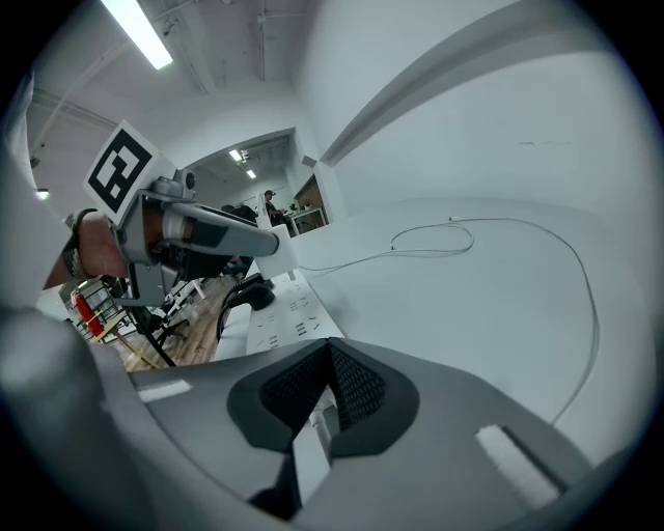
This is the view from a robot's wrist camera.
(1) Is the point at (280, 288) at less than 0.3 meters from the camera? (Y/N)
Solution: Y
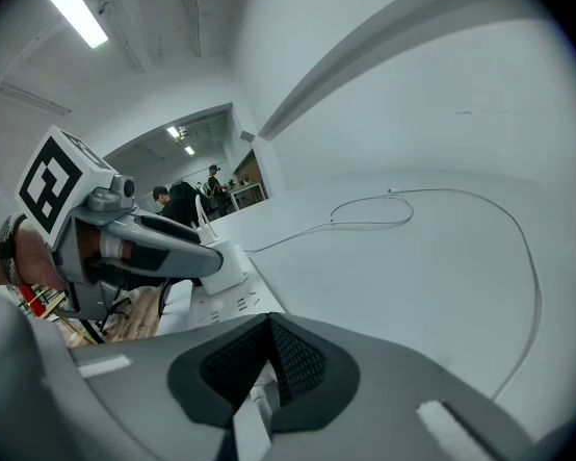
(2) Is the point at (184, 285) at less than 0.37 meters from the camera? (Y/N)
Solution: Y
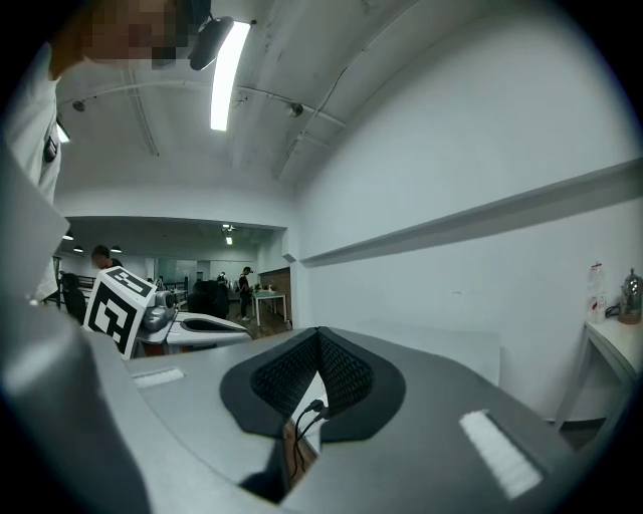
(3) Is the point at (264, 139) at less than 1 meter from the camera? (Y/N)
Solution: N
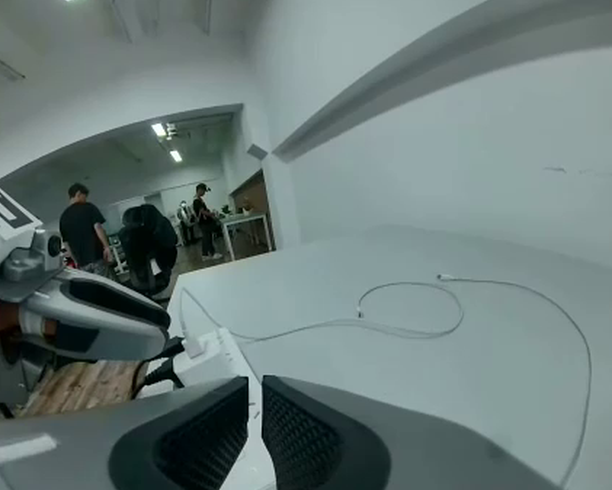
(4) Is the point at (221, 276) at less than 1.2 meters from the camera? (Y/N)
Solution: Y
